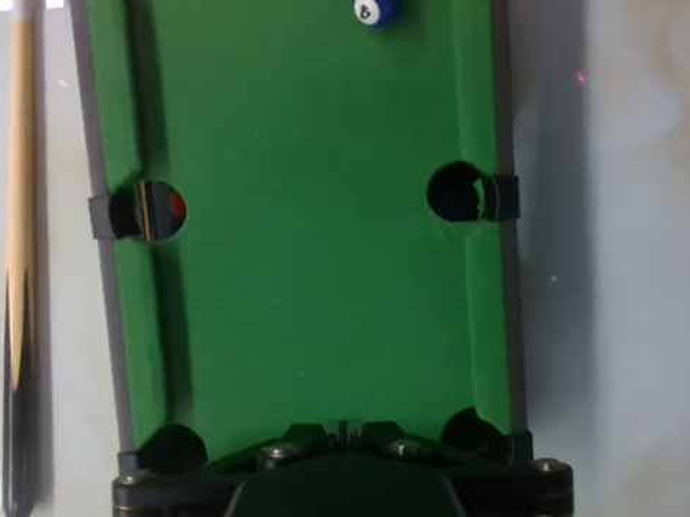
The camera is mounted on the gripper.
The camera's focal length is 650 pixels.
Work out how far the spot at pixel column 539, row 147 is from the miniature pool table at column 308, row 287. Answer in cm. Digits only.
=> 17.8
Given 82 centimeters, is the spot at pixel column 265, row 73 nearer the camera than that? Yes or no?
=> yes
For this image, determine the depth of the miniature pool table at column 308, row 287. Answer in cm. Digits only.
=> 37.5
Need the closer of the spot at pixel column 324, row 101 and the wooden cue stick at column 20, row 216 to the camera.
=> spot at pixel column 324, row 101
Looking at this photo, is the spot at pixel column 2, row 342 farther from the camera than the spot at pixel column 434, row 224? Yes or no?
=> yes
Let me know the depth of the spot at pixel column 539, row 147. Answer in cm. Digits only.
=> 41.9
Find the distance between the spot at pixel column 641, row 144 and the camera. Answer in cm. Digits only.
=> 41.6
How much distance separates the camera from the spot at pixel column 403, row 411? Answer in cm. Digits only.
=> 37.8
